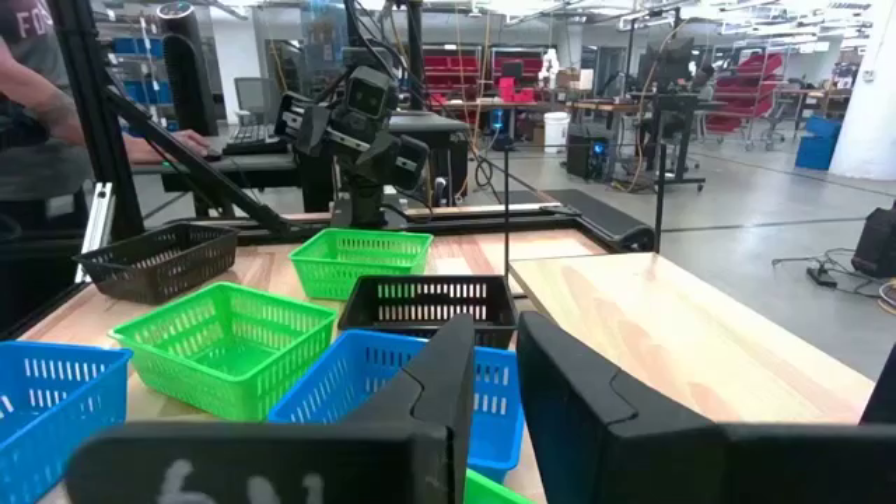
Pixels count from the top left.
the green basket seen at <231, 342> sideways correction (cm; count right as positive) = -23.4
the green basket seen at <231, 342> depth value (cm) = 45.6
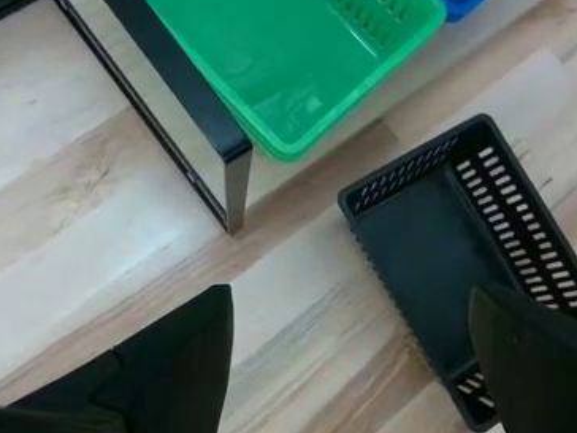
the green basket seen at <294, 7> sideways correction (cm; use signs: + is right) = -1.7
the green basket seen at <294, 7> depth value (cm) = 30.1
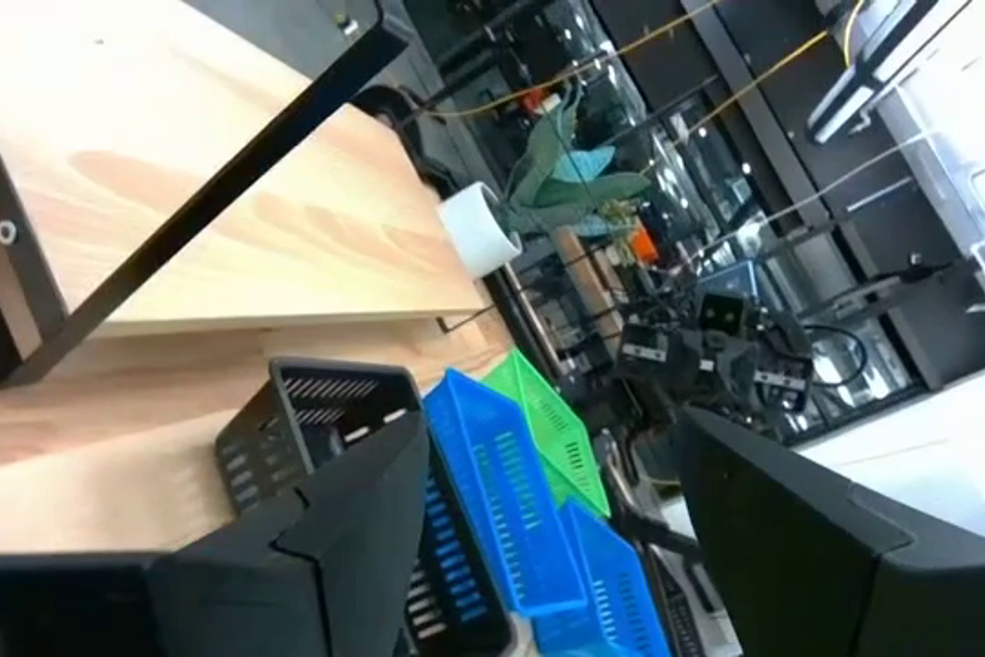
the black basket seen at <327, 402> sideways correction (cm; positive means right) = -9.6
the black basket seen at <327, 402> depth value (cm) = 29.9
